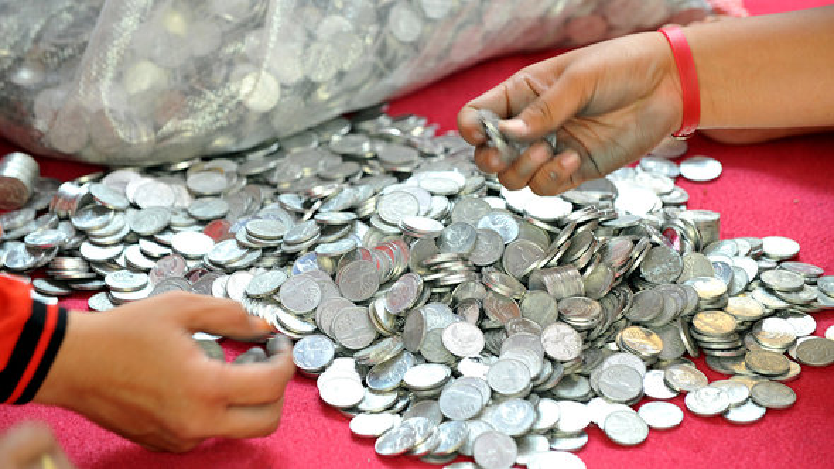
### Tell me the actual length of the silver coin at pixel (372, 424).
2.2 centimeters

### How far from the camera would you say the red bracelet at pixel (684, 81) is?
61.0 centimeters

